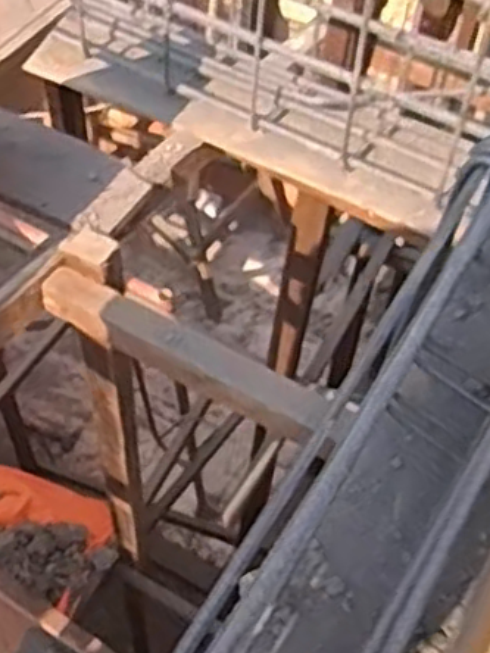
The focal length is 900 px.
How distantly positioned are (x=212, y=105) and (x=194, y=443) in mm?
1152

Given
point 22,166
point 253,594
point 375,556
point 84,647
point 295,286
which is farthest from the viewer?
point 295,286

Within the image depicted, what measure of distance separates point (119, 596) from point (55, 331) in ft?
2.923

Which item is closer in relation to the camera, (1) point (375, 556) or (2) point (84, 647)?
(1) point (375, 556)

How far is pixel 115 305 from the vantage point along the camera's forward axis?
118.0cm

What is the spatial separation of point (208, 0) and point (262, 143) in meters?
0.215

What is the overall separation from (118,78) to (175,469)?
3.897ft

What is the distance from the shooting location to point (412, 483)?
1049 millimetres

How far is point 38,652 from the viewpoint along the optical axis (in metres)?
1.746

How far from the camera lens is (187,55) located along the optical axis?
1368 millimetres

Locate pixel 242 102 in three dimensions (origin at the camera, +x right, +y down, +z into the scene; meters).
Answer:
(-0.006, -0.346, 1.406)

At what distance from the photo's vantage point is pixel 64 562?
204.6cm

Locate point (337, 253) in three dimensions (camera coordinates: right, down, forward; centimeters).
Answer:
(28.6, -22.5, 283.9)

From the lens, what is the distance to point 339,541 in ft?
3.264

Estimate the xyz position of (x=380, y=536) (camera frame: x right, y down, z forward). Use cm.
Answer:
(15.0, 23.3, 101.0)

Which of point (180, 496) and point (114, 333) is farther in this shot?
point (180, 496)

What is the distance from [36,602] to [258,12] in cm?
120.2

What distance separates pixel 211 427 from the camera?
7.700 ft

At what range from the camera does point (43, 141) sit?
1354mm

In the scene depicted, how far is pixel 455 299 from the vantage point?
1.190 m

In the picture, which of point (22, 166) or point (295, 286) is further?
point (295, 286)

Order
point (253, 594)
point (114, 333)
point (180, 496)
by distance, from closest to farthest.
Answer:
point (253, 594), point (114, 333), point (180, 496)

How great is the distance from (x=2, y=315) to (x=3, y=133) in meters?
0.324
